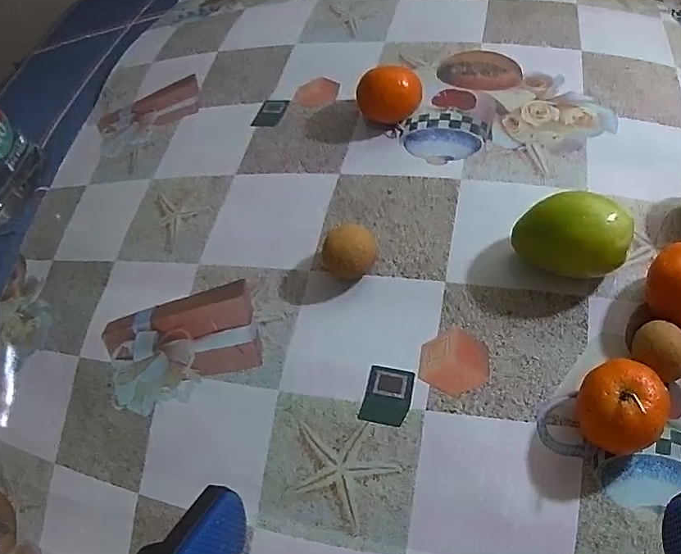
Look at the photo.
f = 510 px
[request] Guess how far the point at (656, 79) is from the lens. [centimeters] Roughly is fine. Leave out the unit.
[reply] 26
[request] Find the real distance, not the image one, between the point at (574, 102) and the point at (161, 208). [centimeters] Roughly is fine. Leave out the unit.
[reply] 25
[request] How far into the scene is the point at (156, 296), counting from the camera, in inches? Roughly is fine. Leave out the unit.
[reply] 10
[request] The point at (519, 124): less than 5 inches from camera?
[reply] no
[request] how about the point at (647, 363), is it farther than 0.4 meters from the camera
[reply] no
